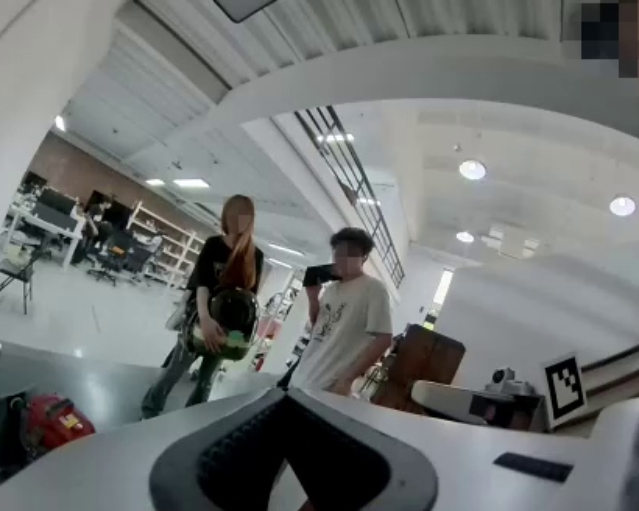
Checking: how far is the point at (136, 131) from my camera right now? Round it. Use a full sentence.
The distance from the camera to the point at (136, 131) is 3.1 m.
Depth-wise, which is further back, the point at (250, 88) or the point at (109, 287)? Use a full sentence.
Checking the point at (250, 88) against the point at (109, 287), the farther from the camera turns out to be the point at (109, 287).
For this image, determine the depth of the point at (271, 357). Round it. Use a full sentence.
The camera is separated from the point at (271, 357) by 3.4 m.
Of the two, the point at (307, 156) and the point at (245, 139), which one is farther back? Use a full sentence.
Of the point at (307, 156) and the point at (245, 139), the one with the larger depth is the point at (307, 156).
